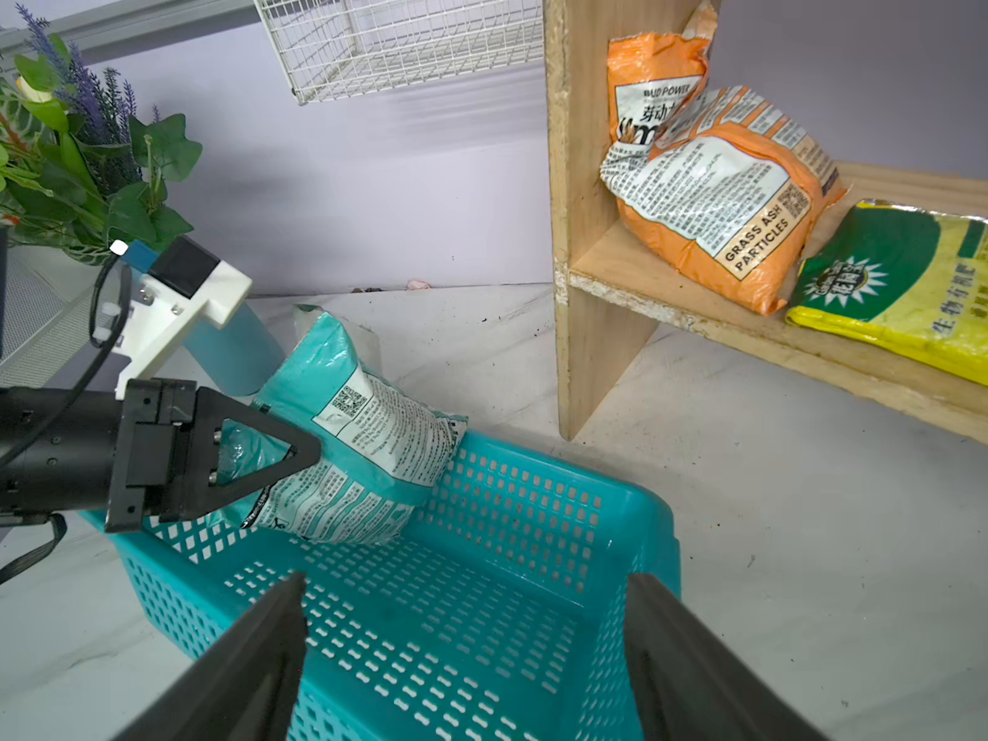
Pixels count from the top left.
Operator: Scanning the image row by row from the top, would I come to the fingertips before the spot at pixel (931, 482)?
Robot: no
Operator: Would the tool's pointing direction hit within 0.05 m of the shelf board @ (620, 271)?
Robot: no
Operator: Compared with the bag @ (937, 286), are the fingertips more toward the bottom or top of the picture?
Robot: bottom
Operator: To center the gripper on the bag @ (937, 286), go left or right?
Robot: right
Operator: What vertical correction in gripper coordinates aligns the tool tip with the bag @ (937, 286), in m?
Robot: up 0.031 m
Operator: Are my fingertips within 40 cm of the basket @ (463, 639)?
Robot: yes
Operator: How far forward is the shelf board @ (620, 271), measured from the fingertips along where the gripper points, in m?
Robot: 0.216 m
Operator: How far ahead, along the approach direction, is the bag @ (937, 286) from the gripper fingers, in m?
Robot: 0.129 m
